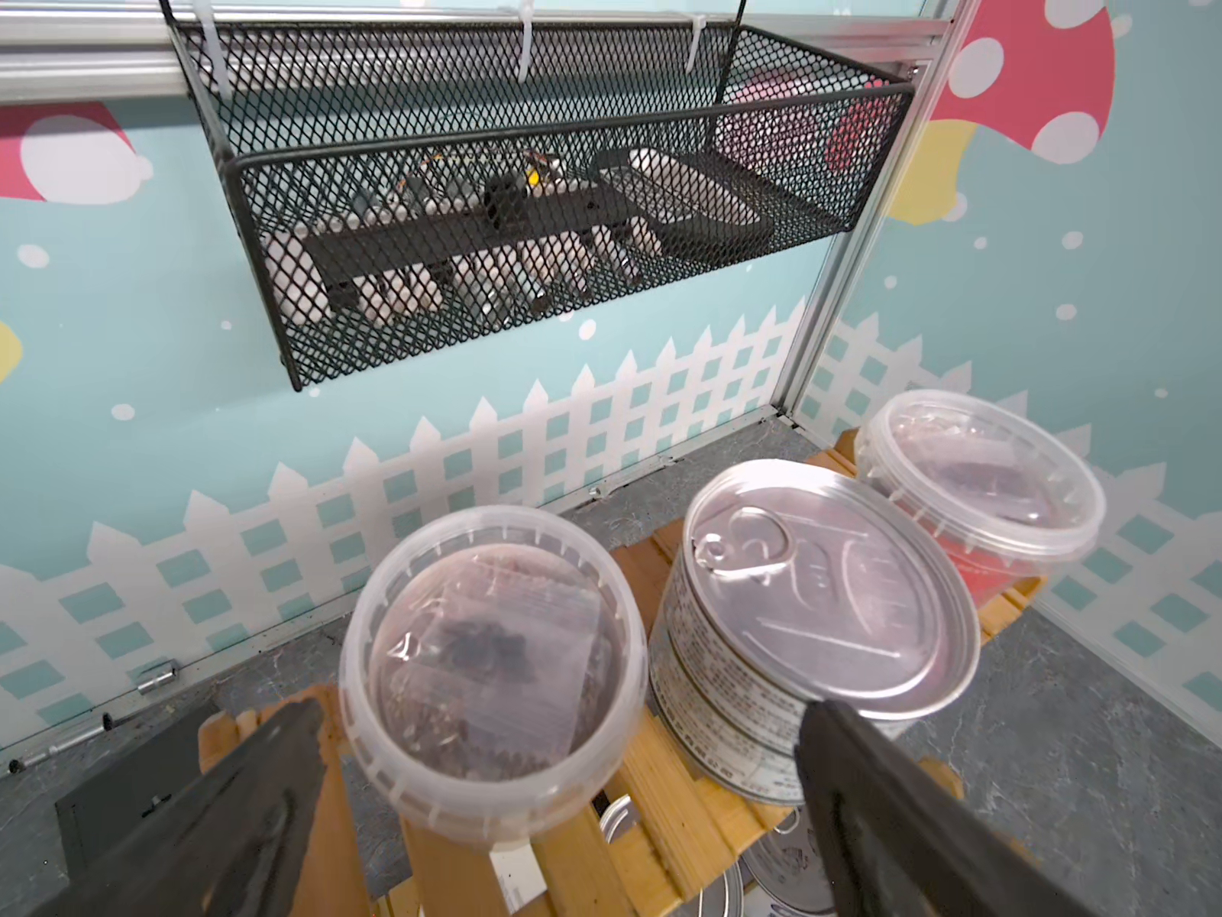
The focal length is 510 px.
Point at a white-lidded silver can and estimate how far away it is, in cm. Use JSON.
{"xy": [814, 603], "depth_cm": 13.1}
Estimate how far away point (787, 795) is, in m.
0.149
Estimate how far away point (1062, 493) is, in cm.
16.2
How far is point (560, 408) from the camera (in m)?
0.564
